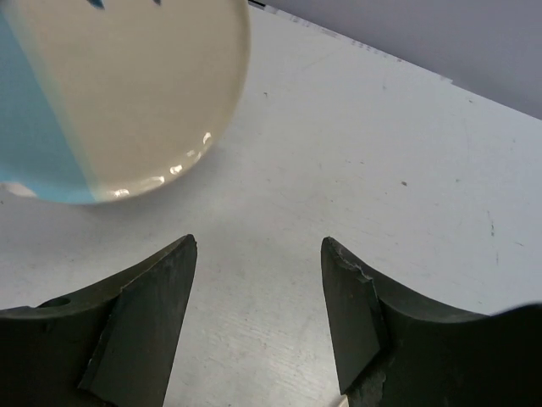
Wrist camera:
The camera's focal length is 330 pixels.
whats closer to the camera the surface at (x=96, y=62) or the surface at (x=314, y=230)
The surface at (x=96, y=62).

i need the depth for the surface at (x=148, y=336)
94 mm.

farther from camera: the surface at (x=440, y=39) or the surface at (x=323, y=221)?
The surface at (x=440, y=39).

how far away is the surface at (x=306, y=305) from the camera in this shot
305 mm.

